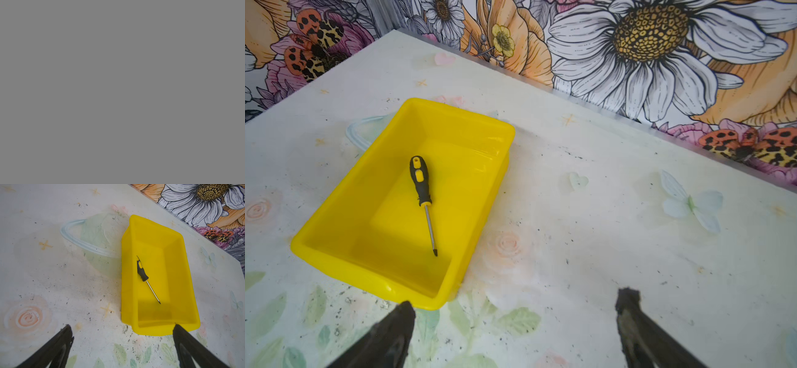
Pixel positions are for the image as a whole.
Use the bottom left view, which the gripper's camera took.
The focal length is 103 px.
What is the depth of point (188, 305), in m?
0.27
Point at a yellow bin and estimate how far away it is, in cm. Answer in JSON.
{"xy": [185, 273], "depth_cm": 28.6}
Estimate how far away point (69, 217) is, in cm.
26.8
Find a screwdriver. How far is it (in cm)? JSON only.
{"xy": [147, 277], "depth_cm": 29.4}
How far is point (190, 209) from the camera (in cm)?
47.6
